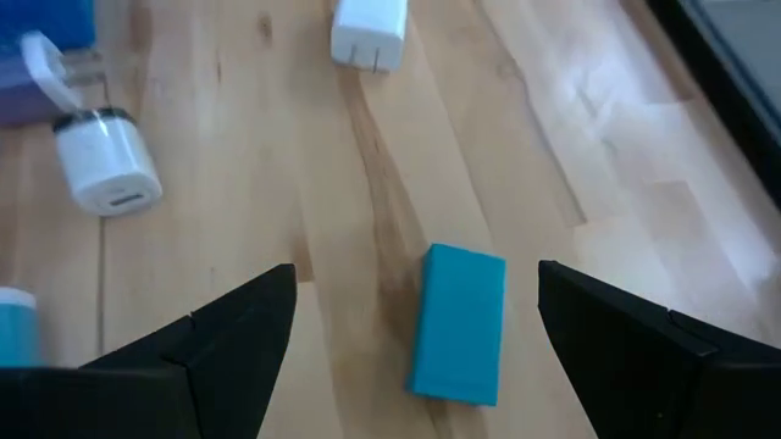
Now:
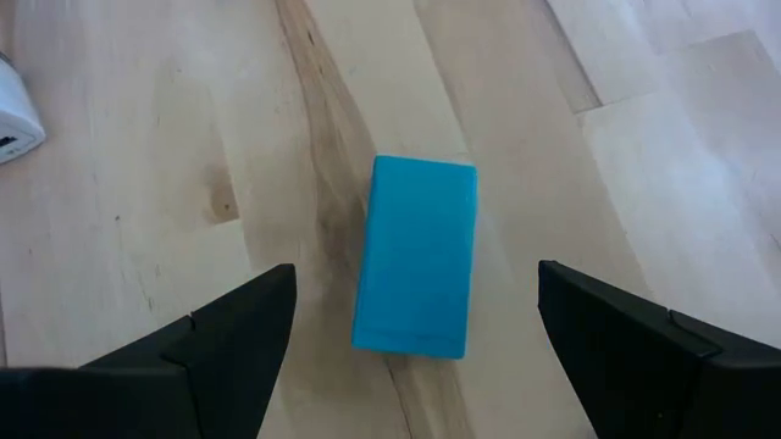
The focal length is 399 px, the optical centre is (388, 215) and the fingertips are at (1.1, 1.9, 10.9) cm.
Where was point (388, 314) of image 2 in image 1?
[442, 367]
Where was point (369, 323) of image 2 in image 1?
[426, 371]
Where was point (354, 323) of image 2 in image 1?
[412, 372]
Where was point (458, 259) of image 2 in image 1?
[494, 327]
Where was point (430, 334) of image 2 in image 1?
[472, 383]
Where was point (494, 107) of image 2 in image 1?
[512, 217]
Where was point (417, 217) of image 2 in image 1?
[463, 294]
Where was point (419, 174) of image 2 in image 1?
[465, 262]
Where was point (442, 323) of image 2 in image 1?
[483, 377]
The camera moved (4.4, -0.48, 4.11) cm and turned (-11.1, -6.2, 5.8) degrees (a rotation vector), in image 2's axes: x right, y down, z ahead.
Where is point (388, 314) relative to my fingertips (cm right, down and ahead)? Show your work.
Same point in image 1: (442, 367)
Lens distortion: small
With the camera's turn undone = (442, 367) rotated by (11.1, 6.2, -5.8) degrees = (494, 278)
Disparity in x = 494 - 388 = 106 px
Pixels from centre = 494 - 388 = 106 px
Depth = (focal length · move right - pixels from centre · move ahead) / disparity = (399 · 4.4 - 106 · 4.11) / 106 = (1755.6 - 435.66) / 106 = 1319.94 / 106 = 12.5 cm
Right of the camera = (x - centre x) · depth / focal length = (388 - 388) · 12.5 / 399 = 0.0 cm
Down from the camera = (y - centre y) · depth / focal length = (314 - 215) · 12.5 / 399 = 3.1 cm
From the fingertips = (right, down, depth) - fingertips = (0.0, 3.1, 12.5) - (1.1, 1.9, 10.9) = (-1.1, 1.2, 1.6) cm
Between the fingers? maybe
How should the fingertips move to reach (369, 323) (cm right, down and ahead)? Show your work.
Same point in image 1: (426, 371)
Lens distortion: small
With the camera's turn undone = (426, 371) rotated by (11.1, 6.2, -5.8) degrees = (478, 283)
Disparity in x = 478 - 369 = 109 px
Pixels from centre = 478 - 388 = 90 px
Depth = (focal length · move right - pixels from centre · move ahead) / disparity = (399 · 4.4 - 90 · 4.11) / 109 = (1755.6 - 369.9) / 109 = 1385.7 / 109 = 12.7 cm
Right of the camera = (x - centre x) · depth / focal length = (369 - 388) · 12.7 / 399 = -0.6 cm
Down from the camera = (y - centre y) · depth / focal length = (323 - 215) · 12.7 / 399 = 3.4 cm
From the fingertips = (right, down, depth) - fingertips = (-0.6, 3.4, 12.7) - (1.1, 1.9, 10.9) = (-1.7, 1.5, 1.8) cm
Between the fingers? no
